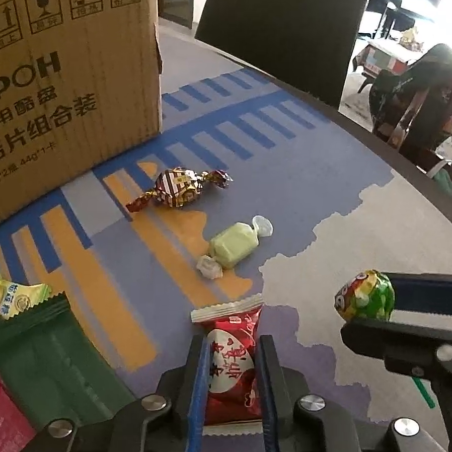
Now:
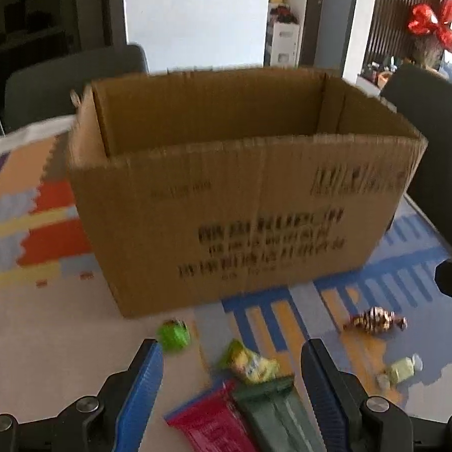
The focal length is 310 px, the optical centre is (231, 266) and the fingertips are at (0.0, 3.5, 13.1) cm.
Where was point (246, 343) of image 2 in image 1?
[11, 275]
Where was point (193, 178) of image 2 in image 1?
out of view
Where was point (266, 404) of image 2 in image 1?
[23, 347]
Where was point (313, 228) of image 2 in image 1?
[27, 93]
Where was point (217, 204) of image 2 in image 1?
out of view
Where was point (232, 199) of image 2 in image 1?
out of view
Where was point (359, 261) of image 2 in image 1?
[150, 126]
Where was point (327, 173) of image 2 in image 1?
out of view
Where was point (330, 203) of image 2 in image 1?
[30, 51]
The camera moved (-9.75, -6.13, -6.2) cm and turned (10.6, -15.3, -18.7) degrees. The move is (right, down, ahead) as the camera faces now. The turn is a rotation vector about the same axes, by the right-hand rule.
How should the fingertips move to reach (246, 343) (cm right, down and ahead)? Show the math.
In image 1: (11, 275)
Lens distortion: too large to triangulate
Estimated depth ~ 24.2 cm
Right of the camera = (x - centre x) * depth / focal length = (246 - 231) * 24.2 / 310 = 1.2 cm
Down from the camera = (y - centre y) * depth / focal length = (343 - 266) * 24.2 / 310 = 6.0 cm
Offset = (right, down, depth) - fingertips = (1.2, 6.0, 24.2) - (0.0, 3.5, 13.1) = (1.2, 2.5, 11.1) cm
Between the fingers? no
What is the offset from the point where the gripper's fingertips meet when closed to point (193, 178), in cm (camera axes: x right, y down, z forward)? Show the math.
In image 1: out of view, so can't triangulate
Estimated depth ~ 15.4 cm
Right of the camera ~ -2.0 cm
Down from the camera ~ -4.5 cm
Offset = (right, down, depth) - fingertips = (-2.0, -4.5, 15.4) - (0.0, 3.5, 13.1) = (-2.0, -8.0, 2.3) cm
Between the fingers? no
